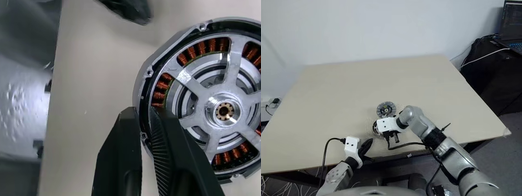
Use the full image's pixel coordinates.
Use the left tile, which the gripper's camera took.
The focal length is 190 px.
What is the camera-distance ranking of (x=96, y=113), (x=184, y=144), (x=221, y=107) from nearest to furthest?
(x=184, y=144) → (x=221, y=107) → (x=96, y=113)

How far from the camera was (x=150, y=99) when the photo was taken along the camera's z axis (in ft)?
0.33

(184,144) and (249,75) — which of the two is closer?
(184,144)

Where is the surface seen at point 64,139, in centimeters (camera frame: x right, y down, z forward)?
(-5.1, 3.2, 14.4)

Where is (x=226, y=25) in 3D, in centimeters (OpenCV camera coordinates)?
(5.0, -3.8, 9.8)

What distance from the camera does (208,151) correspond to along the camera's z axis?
0.329 feet

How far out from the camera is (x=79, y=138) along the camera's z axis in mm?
145

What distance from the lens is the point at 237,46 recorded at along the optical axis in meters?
0.10

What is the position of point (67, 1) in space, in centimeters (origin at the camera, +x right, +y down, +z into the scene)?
(-5.3, -8.2, 15.4)

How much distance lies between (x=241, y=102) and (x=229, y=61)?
2.1 centimetres

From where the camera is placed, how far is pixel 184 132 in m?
0.07

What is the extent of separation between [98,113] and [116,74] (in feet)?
0.11

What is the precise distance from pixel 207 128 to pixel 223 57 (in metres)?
0.04

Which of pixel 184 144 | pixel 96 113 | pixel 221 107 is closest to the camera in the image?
pixel 184 144

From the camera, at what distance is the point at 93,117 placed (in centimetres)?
14.7

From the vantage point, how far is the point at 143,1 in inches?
4.43

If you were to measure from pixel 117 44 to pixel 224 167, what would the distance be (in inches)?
4.50

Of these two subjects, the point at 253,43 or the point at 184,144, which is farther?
the point at 253,43

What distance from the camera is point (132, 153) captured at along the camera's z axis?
62 mm

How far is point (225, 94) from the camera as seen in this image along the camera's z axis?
0.10 metres

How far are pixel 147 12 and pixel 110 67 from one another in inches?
2.16

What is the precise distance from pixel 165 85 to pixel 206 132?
33mm
